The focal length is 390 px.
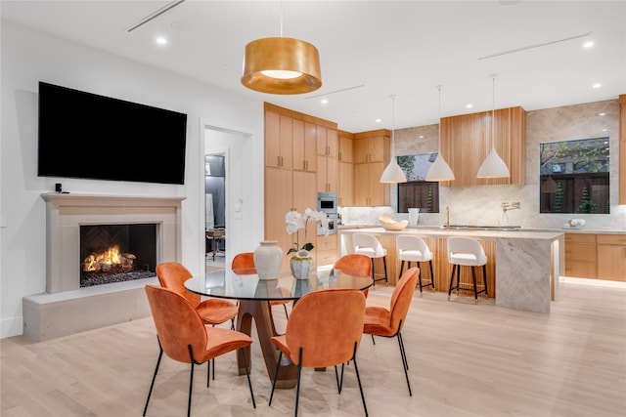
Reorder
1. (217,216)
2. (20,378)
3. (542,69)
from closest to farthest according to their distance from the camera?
1. (20,378)
2. (542,69)
3. (217,216)

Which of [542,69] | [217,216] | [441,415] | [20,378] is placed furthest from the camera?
[217,216]

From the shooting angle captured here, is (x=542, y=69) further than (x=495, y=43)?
Yes

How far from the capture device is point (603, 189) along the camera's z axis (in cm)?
658

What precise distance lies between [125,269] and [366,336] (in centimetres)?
312

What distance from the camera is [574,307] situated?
15.7ft

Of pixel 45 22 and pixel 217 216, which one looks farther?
pixel 217 216

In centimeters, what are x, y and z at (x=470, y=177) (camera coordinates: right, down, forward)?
(291, -58, 724)

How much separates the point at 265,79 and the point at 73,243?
2.86m

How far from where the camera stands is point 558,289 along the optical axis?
17.1 ft

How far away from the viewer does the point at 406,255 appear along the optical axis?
528 centimetres

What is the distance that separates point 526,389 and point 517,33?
3303mm

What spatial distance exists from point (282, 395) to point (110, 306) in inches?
97.5

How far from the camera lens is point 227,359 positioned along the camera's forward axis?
10.5ft

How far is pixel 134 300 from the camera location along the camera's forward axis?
4.33 m

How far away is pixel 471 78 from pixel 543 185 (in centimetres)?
299

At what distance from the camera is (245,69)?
241 centimetres

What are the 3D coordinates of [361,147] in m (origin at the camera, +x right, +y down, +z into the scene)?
(1.12, -1.40, 9.11)

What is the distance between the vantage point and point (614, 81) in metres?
5.48

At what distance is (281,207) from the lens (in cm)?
675

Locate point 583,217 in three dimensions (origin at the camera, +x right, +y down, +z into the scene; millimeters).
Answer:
(4616, 150, 6719)

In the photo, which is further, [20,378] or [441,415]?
[20,378]

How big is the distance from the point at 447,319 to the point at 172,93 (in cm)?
434
